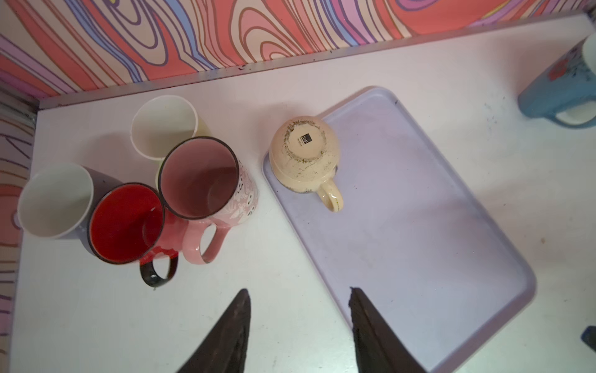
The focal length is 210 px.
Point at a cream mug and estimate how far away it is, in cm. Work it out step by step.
Pixel: (304, 154)
Opposite edges: (271, 167), (339, 162)
Size in pixels = √((339 − 271)² + (167 − 162)²) = 68 px
Physical size ≈ 8.9 cm
Distance = focal length × physical size / size in pixels = 210 × 8.9 / 68 = 27.5 cm
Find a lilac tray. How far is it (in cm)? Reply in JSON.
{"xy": [419, 226], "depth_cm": 32.6}
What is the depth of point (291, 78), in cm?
39.6
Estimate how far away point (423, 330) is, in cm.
29.1
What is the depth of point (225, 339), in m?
0.067
